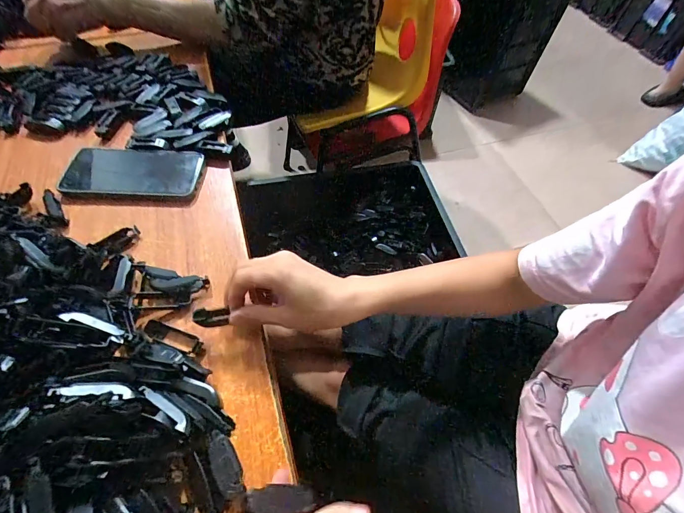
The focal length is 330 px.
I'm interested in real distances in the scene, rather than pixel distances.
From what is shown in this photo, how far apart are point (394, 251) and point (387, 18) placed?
1.828 ft

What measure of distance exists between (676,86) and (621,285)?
209.1 centimetres

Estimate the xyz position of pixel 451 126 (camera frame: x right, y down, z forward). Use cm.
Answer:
(47.6, -56.5, 145.5)

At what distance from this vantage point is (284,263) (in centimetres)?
28.6

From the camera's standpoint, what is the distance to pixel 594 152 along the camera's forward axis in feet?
4.49

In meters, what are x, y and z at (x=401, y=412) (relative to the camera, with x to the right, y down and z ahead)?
(0.077, 0.202, 0.431)

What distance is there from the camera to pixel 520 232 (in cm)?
127.1

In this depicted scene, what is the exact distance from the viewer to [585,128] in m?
1.45

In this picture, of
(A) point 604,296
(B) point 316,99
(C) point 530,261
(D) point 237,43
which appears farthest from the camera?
(B) point 316,99

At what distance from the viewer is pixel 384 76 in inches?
33.15

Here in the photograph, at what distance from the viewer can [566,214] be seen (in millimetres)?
1307

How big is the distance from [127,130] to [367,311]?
419 millimetres

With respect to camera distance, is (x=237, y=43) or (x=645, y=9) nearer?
(x=237, y=43)

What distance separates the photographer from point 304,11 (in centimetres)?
61.3

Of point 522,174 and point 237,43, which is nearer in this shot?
point 237,43

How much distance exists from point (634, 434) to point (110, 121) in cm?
64.9

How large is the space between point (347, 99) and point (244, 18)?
313mm

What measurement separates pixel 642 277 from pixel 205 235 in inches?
16.04

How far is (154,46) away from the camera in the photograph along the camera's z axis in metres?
0.60

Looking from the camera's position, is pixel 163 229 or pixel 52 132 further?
pixel 52 132

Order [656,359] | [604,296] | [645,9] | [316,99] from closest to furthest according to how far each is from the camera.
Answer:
[656,359] < [604,296] < [316,99] < [645,9]

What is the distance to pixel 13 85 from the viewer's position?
504 mm

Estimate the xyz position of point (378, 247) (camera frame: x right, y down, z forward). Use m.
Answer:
(0.088, -0.022, 0.807)
